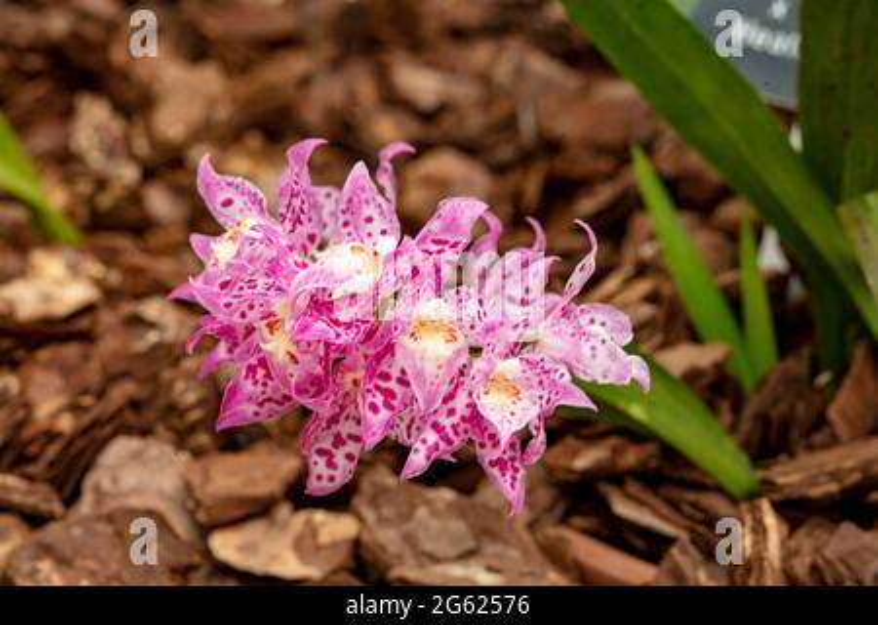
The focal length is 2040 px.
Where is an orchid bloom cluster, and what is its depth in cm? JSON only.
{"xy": [395, 323], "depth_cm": 49.4}
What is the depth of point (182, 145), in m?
0.802
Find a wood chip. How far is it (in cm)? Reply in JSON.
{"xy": [443, 536], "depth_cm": 61.7}
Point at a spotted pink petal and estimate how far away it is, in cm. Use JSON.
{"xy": [299, 198], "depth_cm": 50.9}
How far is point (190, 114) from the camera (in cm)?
80.3
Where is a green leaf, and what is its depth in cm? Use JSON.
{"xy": [691, 274], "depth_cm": 66.7}
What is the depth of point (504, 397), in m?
0.497
